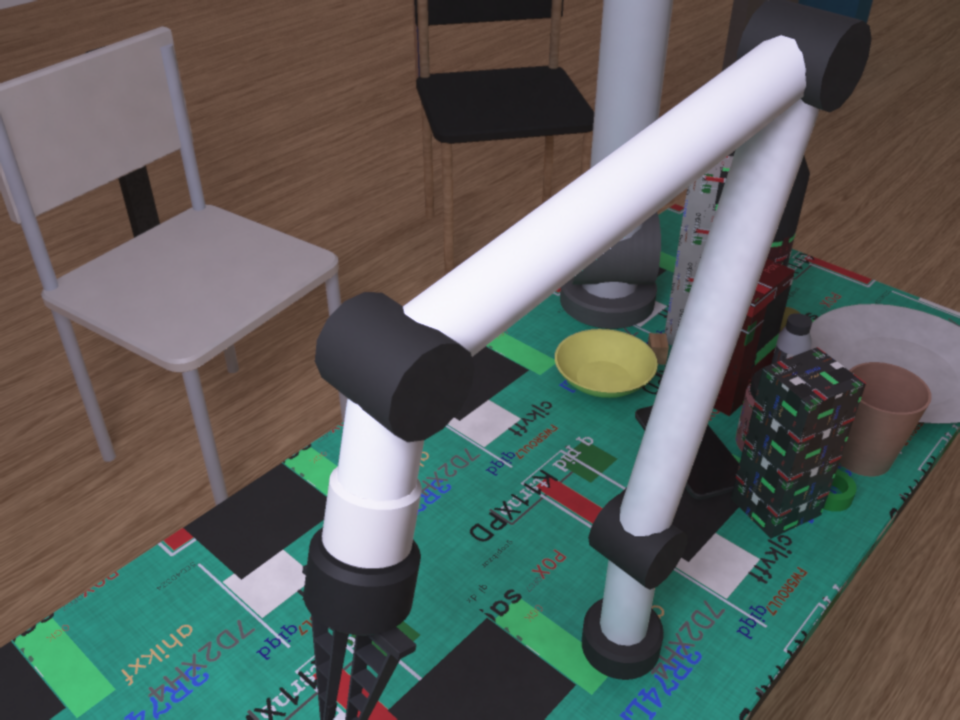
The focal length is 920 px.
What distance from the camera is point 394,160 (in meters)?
3.25

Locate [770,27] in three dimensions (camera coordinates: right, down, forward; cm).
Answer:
(18.5, -21.2, 58.8)

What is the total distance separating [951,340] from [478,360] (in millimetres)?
643

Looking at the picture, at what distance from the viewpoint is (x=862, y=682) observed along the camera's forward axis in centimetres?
163.5

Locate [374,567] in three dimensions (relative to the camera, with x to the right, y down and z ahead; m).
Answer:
(-0.058, 0.114, 0.506)

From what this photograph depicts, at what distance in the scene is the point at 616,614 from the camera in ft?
2.72

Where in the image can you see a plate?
[898, 345]

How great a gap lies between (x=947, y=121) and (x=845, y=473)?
3.01m

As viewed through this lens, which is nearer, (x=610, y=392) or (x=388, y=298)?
(x=388, y=298)

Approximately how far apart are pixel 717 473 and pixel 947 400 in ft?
1.14

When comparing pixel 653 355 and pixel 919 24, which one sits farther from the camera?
pixel 919 24

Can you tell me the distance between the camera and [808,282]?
138.9 cm

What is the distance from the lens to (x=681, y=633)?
2.957 feet

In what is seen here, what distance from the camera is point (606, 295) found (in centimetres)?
129.1

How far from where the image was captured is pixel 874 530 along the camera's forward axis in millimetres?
1005

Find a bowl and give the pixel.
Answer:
[605, 362]

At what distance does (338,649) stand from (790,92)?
44.4 centimetres

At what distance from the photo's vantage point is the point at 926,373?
121.2 cm

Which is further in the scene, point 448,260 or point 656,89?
point 448,260
